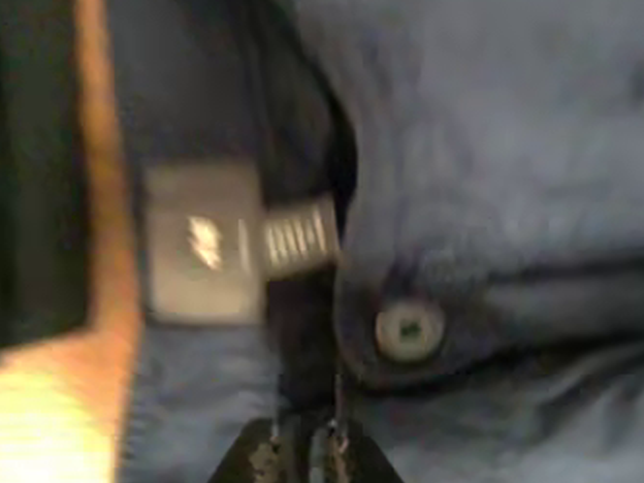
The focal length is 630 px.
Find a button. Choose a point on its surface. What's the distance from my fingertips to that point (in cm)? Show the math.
Where the fingertips would meet: pixel (299, 451), depth ≈ 9.5 cm
Button: pixel (410, 321), depth ≈ 16.7 cm
Forward = object depth - fingertip depth = 16.7 - 9.5 = 7.2 cm
Right of the fingertips ≈ 2.9 cm
Down from the fingertips ≈ -0.9 cm
Total distance = √(forward² + right² + down²) = √(7.2² + 2.9² + (-0.9)²) = 7.8 cm
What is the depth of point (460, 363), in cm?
16.9
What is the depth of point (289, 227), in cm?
16.5
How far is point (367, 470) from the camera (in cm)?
7.4
